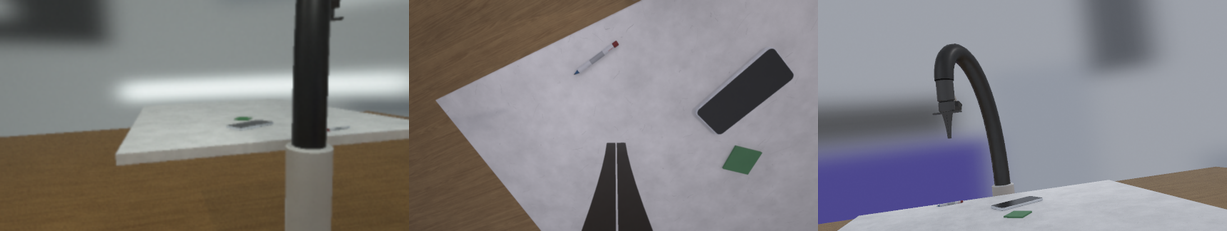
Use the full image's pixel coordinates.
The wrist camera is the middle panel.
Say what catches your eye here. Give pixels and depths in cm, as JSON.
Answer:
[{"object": "phone", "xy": [745, 91], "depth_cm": 32.0}, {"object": "tile", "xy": [742, 159], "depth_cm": 37.7}, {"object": "pen", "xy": [597, 57], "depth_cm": 30.5}]

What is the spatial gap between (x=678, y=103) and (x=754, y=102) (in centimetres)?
12.8

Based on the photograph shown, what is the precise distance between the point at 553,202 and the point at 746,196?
0.43 meters

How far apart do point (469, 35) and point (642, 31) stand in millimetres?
1134

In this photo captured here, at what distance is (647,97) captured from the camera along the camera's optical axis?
0.34 metres

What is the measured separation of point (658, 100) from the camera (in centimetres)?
33.9

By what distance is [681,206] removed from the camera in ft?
1.42

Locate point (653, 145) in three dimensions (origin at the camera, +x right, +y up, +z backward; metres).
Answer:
(0.079, -0.060, -0.374)

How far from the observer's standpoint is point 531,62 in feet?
1.05

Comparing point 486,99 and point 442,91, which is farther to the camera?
point 442,91

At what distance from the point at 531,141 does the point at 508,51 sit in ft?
2.91

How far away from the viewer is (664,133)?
14.30 inches

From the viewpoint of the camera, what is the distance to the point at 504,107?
1.151 ft

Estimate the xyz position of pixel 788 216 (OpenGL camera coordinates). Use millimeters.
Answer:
(404, -232, -437)

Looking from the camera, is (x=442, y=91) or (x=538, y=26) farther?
(x=442, y=91)

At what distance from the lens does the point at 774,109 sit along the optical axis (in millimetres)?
341

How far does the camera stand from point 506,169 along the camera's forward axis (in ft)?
1.33

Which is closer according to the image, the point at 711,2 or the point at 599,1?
the point at 711,2
